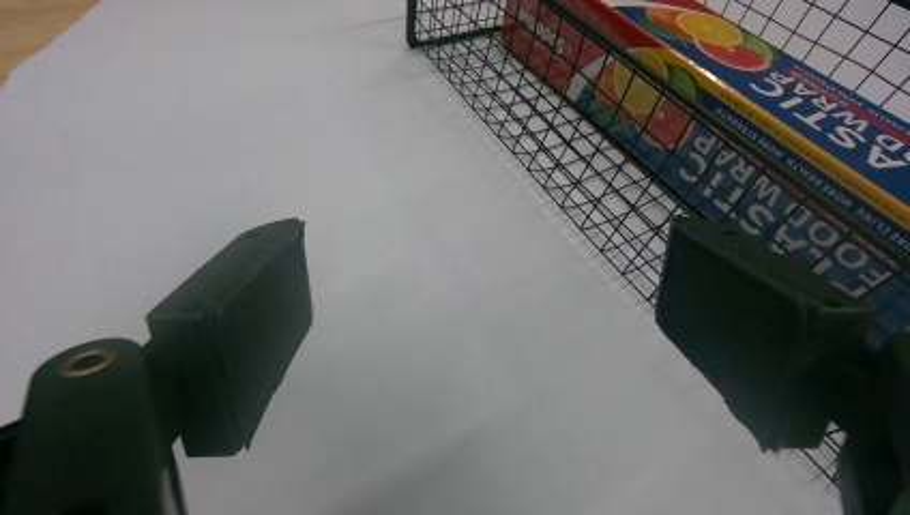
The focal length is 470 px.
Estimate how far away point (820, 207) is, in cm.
11.9
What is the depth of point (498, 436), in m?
0.146
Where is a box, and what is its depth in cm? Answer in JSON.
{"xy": [835, 142], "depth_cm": 16.8}
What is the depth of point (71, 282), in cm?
16.3
